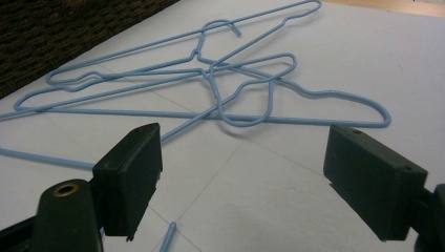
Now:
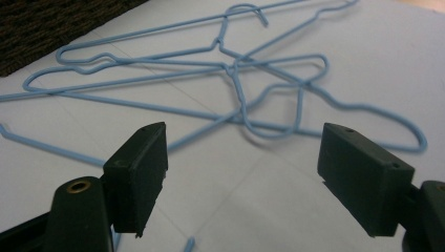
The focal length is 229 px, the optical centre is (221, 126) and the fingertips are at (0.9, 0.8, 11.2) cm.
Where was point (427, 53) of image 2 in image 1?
[385, 44]
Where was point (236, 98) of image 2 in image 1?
[213, 97]
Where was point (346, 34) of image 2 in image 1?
[312, 35]
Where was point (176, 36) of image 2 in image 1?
[158, 52]
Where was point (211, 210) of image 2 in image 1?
[192, 197]
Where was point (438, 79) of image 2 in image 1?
[396, 65]
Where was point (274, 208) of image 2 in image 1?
[253, 189]
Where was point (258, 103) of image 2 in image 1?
[233, 99]
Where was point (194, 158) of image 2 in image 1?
[175, 152]
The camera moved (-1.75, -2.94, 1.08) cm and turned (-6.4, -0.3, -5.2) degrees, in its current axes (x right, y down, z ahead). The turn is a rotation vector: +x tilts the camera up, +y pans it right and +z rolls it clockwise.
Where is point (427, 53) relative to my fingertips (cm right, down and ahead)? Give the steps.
In image 1: (385, 44)
Lens distortion: small
With the camera's turn undone = (385, 44) rotated by (6.4, 0.3, 5.2) degrees = (402, 30)
Shift in x = 402 - 427 = -25 px
Pixels from centre = 402 - 221 = 181 px
Depth = (focal length * move right - pixels from centre * move ahead) / shift = (229 * (-1.75) - 181 * 1.08) / (-25) = (-400.75 - 195.48) / (-25) = -596.23 / (-25) = 23.8 cm
Right of the camera: about 21.7 cm
Down from the camera: about -7.7 cm
Offset = (right, down, depth) - fingertips = (21.7, -7.7, 23.8) - (0.9, 0.8, 11.2) = (20.8, -8.5, 12.6) cm
Between the fingers? no
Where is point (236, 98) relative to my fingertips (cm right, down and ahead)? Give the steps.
In image 1: (213, 97)
Lens distortion: small
With the camera's turn undone = (213, 97) rotated by (6.4, 0.3, 5.2) degrees = (218, 70)
Shift in y = 70 - 98 = -28 px
Pixels from centre = 70 - 126 = -56 px
Depth = (focal length * move down - pixels from centre * move ahead) / shift = (229 * (-2.94) - (-56) * 1.08) / (-28) = (-673.26 - (-60.48)) / (-28) = -612.78 / (-28) = 21.9 cm
Right of the camera = (x - centre x) * depth / focal length = (236 - 221) * 21.9 / 229 = 1.4 cm
Down from the camera = (y - centre y) * depth / focal length = (98 - 126) * 21.9 / 229 = -2.7 cm
Offset = (right, down, depth) - fingertips = (1.4, -2.7, 21.9) - (0.9, 0.8, 11.2) = (0.5, -3.5, 10.7) cm
Between the fingers? no
